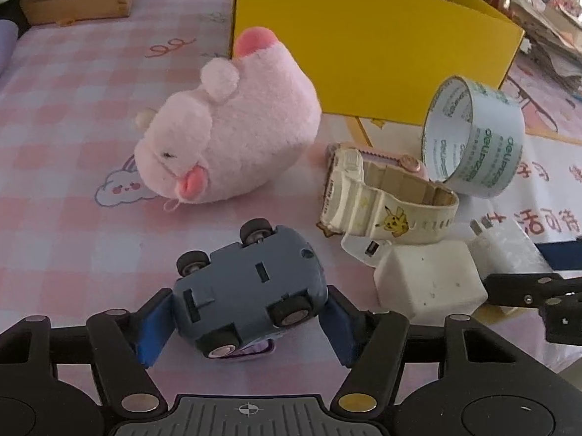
(1) If the toy car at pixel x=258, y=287 were pushed straight toward the white cube at pixel x=432, y=282, which way would it move from the camera's view, left or right?
Solution: right
(2) Someone sees this photo reflected in a mirror. Which half, right or left, should they look at to find the white cube at pixel x=432, y=282?
Solution: left
